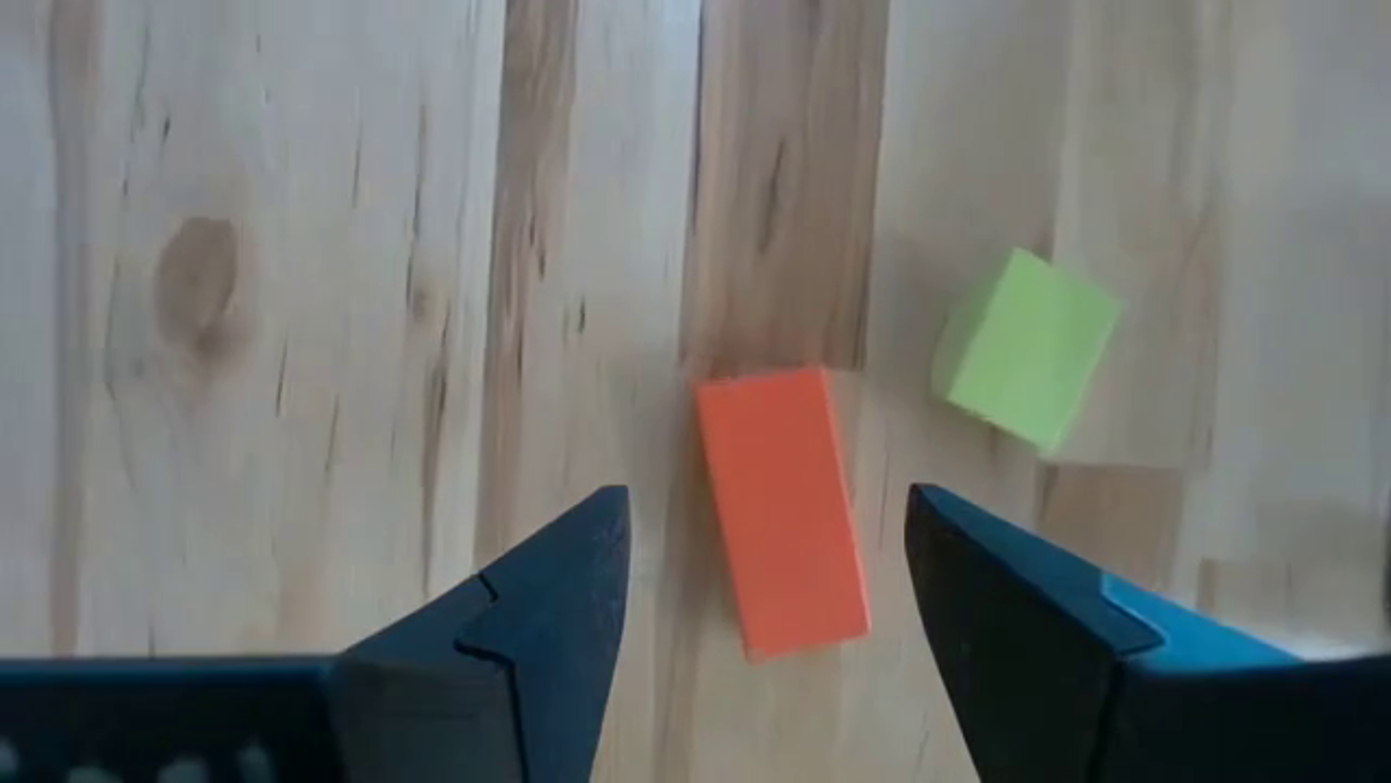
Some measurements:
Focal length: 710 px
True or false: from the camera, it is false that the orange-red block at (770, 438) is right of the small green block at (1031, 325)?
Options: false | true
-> true
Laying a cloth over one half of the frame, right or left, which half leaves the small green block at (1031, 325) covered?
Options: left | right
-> right
